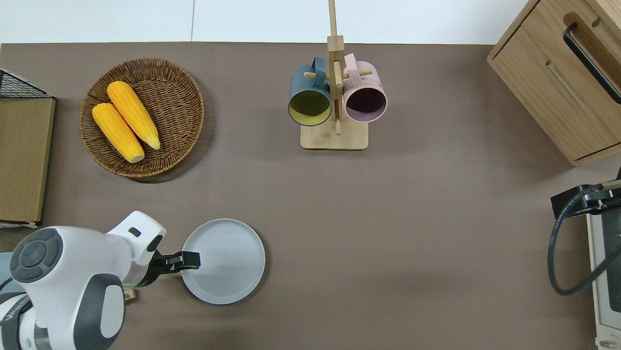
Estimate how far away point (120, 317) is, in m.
0.53
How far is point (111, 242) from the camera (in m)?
0.56
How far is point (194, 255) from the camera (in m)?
0.74
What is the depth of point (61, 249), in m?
0.47
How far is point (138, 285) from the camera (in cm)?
65.6
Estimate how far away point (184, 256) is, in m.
0.71
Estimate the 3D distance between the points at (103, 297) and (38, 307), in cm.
6.8
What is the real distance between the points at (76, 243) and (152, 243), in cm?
13.6
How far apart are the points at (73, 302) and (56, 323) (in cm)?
2.8
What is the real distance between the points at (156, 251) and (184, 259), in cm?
5.0
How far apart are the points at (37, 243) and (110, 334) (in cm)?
15.0
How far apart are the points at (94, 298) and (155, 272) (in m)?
0.17
